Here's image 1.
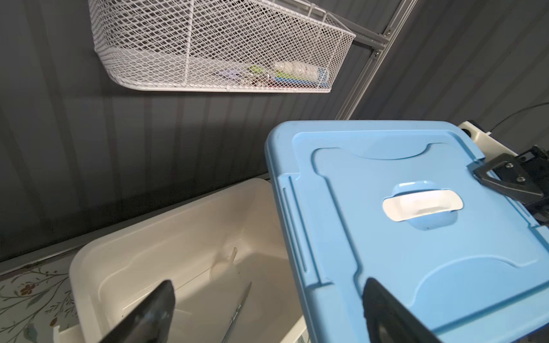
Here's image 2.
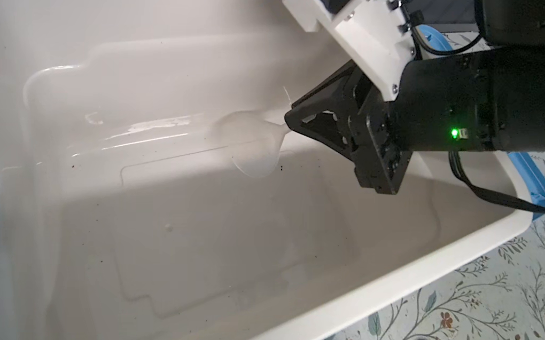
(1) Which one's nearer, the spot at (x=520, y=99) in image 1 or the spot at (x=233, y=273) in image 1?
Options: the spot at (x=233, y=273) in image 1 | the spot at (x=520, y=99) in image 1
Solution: the spot at (x=233, y=273) in image 1
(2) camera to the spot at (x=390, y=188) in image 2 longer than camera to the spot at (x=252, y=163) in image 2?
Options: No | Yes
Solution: No
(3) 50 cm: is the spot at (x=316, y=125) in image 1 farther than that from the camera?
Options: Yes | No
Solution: No
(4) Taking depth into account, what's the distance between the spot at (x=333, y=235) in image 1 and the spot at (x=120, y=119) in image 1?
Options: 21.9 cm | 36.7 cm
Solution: 36.7 cm
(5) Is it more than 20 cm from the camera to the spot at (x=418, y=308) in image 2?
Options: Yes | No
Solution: Yes
